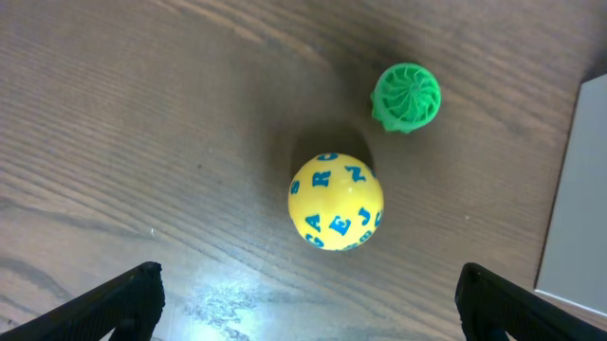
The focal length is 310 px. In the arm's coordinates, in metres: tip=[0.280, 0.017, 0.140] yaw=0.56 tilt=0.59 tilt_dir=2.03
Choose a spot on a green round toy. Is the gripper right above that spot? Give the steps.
Green round toy: at (405, 96)
Going straight down, the gripper lands at: (291, 238)
Error right in the image: about 0.082 m
Error up in the image: about 0.109 m
Image right, in the arm's axes = (cos(yaw), sin(yaw)) = (cos(0.56), sin(0.56)) = (0.847, 0.531)
Image up, in the arm's axes = (-sin(yaw), cos(yaw)) = (-0.531, 0.847)
Move = error right * image right + error up * image up = 0.082 * (0.847, 0.531) + 0.109 * (-0.531, 0.847) = (0.012, 0.136) m
New position = tip + move = (0.280, 0.017) + (0.012, 0.136) = (0.292, 0.153) m
Length of the move = sqrt(0.012^2 + 0.136^2) = 0.137 m
Lined up (within 0.02 m)? 0.137 >= 0.02, so no
